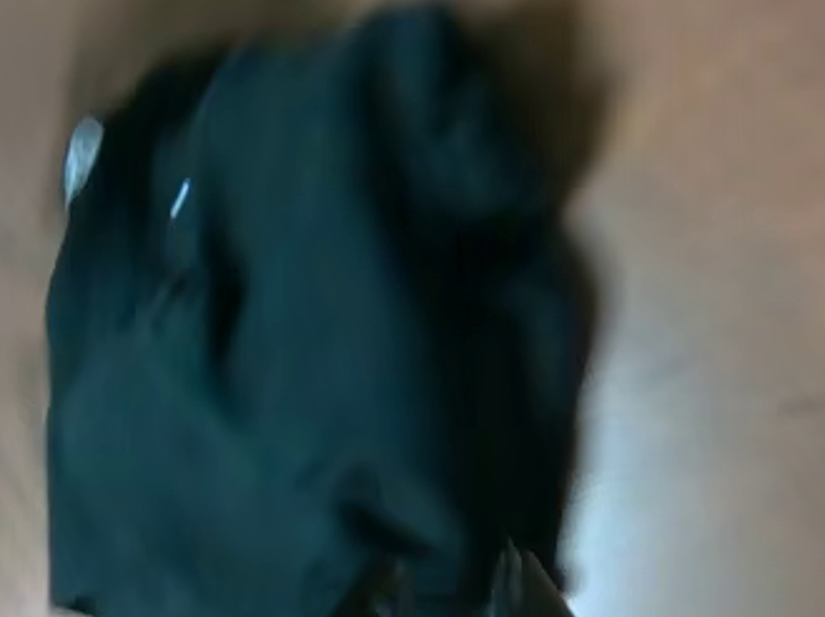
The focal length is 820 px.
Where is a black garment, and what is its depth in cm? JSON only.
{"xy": [319, 322], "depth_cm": 21.9}
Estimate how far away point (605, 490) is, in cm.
24.6
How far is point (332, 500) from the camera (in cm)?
22.1
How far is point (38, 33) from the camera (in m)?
0.33
